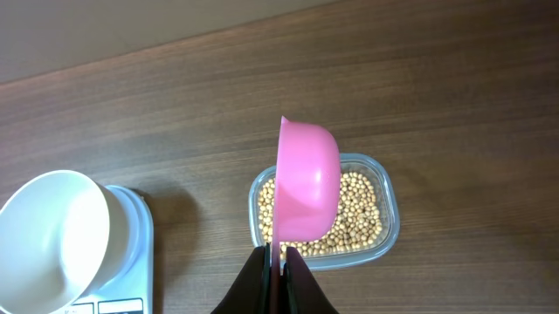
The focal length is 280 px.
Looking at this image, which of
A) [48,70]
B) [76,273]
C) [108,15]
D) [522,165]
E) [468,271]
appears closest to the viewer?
[468,271]

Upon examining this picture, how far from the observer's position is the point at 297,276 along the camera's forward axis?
0.229ft

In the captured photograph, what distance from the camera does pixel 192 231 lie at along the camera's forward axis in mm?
404

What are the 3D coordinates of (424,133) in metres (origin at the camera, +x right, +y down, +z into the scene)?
(0.203, -0.032, 0.385)

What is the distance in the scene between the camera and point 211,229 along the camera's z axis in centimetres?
40.0

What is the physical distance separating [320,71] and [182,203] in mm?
294

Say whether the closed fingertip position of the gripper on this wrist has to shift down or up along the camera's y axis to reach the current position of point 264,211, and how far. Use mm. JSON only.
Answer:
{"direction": "down", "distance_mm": 29}

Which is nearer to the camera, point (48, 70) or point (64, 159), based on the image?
point (64, 159)

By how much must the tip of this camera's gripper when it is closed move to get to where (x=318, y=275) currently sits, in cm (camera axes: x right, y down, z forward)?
(5.3, 11.6, 26.3)

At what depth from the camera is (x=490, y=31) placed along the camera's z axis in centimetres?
41.1

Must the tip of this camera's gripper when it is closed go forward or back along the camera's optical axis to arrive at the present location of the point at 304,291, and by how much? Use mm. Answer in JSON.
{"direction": "back", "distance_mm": 32}

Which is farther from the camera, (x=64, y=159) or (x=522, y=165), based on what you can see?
(x=64, y=159)

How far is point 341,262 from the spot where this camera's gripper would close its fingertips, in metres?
0.223

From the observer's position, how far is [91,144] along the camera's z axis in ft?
1.587

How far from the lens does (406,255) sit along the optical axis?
0.345 m

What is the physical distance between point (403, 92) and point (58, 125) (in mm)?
589

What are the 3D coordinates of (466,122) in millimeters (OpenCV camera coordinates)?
(257, -46, 379)

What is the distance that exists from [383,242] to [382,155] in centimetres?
13.5

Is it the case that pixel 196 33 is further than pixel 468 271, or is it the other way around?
pixel 196 33

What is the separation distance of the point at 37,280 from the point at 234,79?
1.267ft

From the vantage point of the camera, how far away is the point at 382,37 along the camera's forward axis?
0.441 m

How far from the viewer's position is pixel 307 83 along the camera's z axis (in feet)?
1.447

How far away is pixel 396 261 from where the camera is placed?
34.5 cm

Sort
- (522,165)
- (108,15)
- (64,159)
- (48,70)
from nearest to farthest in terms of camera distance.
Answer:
(522,165)
(108,15)
(64,159)
(48,70)

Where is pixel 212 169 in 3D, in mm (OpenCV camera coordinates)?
(-96, 20, 427)

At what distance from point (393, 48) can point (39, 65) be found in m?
0.639

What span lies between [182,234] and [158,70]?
11.54 inches
